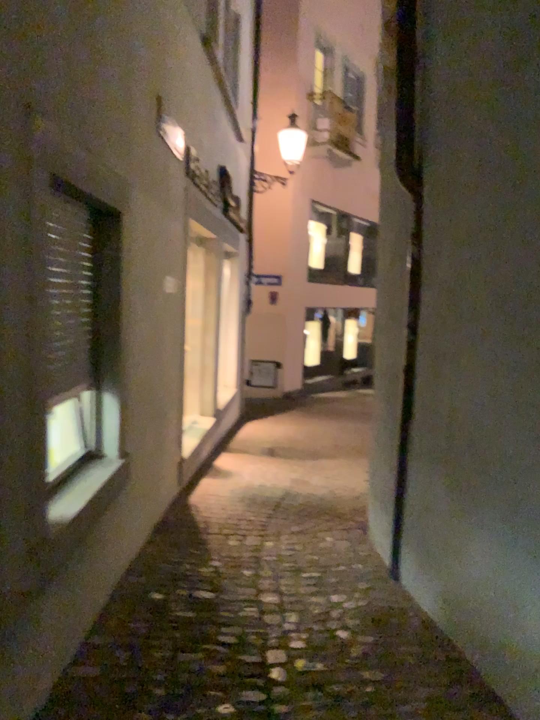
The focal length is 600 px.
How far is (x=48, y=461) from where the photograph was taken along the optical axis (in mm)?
2590

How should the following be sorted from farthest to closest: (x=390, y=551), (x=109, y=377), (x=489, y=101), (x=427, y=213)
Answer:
(x=390, y=551), (x=109, y=377), (x=427, y=213), (x=489, y=101)

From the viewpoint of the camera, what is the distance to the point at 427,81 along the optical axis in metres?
2.69

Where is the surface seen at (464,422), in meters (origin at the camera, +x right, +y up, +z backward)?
(0.77, -0.28, -2.38)

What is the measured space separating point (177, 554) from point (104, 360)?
1.26 meters

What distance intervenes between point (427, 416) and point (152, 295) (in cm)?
183

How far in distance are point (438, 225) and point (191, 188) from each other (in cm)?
283

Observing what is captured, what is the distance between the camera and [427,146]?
8.84 ft

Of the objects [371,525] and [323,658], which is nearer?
[323,658]

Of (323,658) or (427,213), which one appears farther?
(427,213)

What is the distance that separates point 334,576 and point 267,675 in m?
0.99

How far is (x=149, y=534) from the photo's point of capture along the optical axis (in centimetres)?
369

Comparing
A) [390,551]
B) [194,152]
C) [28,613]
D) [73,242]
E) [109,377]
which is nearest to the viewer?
[28,613]

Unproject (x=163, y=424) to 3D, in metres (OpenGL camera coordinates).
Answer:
(-0.74, -0.51, -4.20)

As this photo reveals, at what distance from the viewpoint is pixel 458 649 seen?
2371mm

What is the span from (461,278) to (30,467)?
5.62ft

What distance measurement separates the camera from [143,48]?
10.7ft

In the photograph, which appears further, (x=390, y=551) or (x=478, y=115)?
(x=390, y=551)

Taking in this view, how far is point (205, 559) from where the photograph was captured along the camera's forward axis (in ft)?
11.0

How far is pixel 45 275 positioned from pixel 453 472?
1.77 metres

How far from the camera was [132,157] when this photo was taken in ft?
10.0

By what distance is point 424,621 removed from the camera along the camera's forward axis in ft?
8.65

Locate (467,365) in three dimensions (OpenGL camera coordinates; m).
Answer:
(0.78, -0.05, -2.35)
